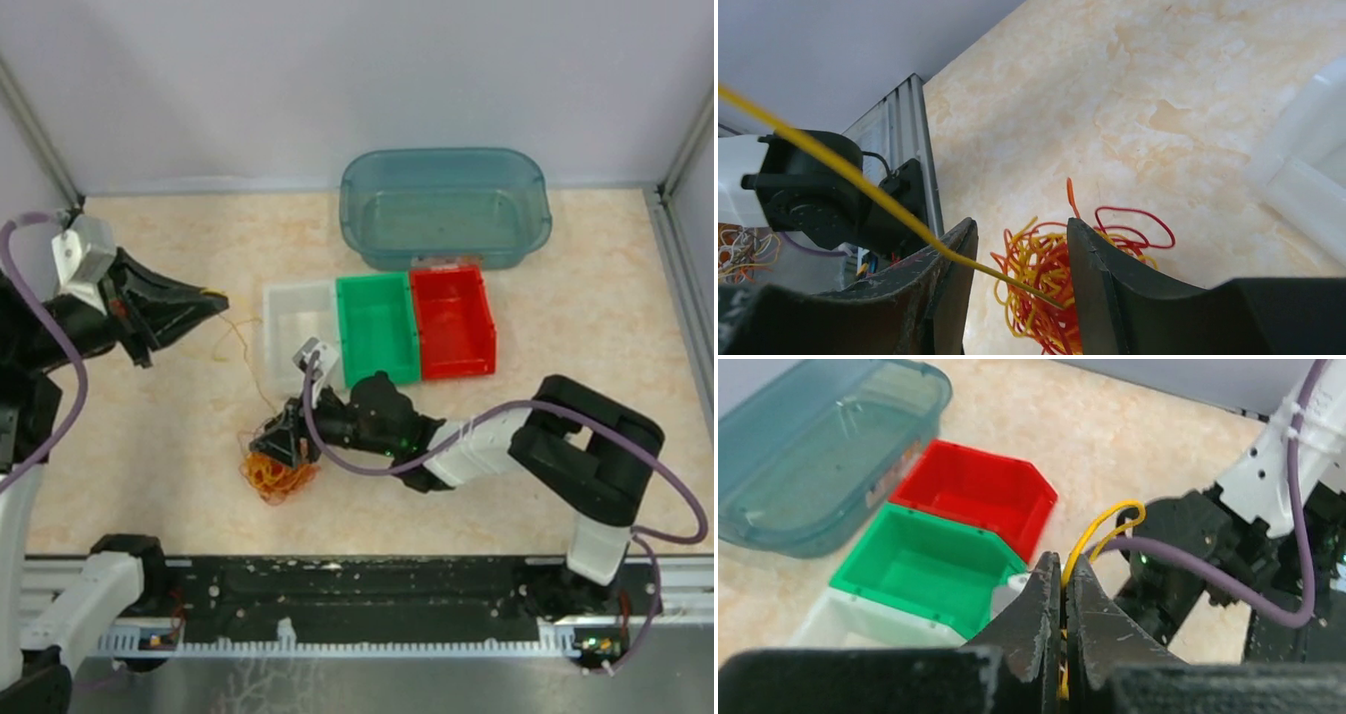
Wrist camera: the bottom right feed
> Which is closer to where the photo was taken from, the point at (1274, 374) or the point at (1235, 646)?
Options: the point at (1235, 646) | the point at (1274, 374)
the point at (1235, 646)
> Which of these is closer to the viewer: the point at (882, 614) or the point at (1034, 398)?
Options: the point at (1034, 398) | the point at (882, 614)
the point at (882, 614)
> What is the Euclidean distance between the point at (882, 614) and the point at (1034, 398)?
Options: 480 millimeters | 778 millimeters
480 millimeters
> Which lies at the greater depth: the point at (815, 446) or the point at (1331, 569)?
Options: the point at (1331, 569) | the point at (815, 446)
the point at (815, 446)
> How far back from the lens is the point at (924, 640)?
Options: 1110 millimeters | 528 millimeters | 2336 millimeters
528 millimeters
